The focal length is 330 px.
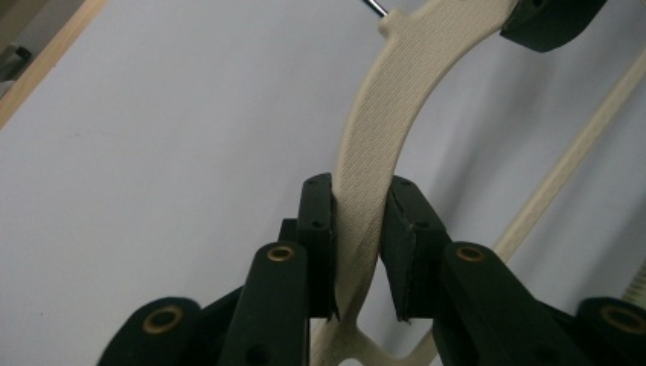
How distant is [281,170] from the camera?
18.4cm

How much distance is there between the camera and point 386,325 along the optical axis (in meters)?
0.137

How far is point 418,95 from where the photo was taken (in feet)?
0.267

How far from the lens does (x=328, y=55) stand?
208 millimetres

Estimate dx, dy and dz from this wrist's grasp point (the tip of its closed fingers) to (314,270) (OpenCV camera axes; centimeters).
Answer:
(-1.2, 1.2, -3.8)

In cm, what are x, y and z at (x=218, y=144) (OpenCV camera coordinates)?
(-6.6, -2.4, 20.6)

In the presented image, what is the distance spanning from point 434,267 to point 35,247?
264 millimetres

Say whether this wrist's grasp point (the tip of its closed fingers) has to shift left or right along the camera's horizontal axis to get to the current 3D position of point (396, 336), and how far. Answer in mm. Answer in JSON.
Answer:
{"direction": "right", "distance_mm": 20}

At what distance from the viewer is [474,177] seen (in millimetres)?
150

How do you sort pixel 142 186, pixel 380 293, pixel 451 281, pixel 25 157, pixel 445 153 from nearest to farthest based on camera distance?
pixel 451 281 < pixel 380 293 < pixel 445 153 < pixel 142 186 < pixel 25 157

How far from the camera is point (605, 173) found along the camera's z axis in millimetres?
134

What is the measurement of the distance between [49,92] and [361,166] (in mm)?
338

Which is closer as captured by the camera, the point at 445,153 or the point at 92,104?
the point at 445,153

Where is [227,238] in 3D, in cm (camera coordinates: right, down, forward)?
(-5.1, 3.0, 17.7)

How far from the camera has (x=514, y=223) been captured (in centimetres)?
13.3

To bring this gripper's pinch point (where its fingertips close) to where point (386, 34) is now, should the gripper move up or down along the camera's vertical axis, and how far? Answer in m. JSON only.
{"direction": "up", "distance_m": 0.043}

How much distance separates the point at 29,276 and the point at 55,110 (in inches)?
5.67

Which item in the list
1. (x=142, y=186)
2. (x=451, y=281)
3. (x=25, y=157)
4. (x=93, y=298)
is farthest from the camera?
(x=25, y=157)

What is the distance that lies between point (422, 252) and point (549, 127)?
0.118m

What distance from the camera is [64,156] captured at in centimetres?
25.0

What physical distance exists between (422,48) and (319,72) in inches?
5.21

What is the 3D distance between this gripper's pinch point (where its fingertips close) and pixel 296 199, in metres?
0.065

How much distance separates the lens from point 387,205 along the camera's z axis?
0.279 feet

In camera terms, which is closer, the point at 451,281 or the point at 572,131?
the point at 451,281

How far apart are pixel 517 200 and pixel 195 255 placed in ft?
0.526

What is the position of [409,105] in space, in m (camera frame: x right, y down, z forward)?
(0.021, -0.019, 0.081)

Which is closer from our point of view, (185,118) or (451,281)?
(451,281)
